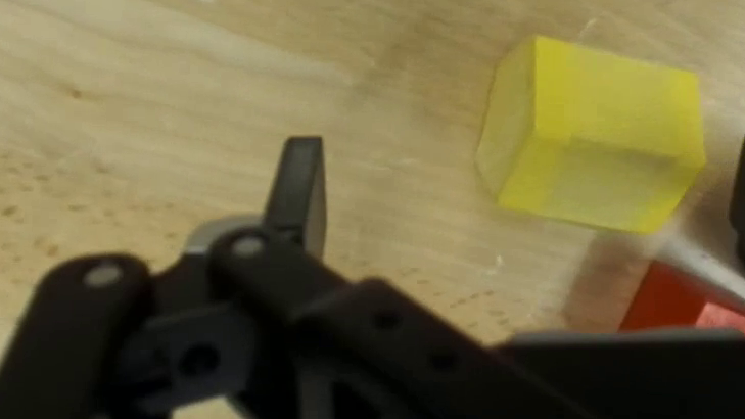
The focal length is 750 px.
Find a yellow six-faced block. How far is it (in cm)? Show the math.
Location: (592, 157)
Edges: (487, 113), (704, 163)
Span in the image = sqrt((704 - 487)**2 + (163 - 113)**2) = 223 px
True span ~ 5.1 cm
Depth = focal length * true span / span in the image = 750 * 5.1 / 223 = 17.2 cm
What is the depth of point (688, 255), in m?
0.210
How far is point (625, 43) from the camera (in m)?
0.198
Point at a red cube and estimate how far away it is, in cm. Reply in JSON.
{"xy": [678, 300], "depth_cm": 19.0}
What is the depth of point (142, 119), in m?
0.182
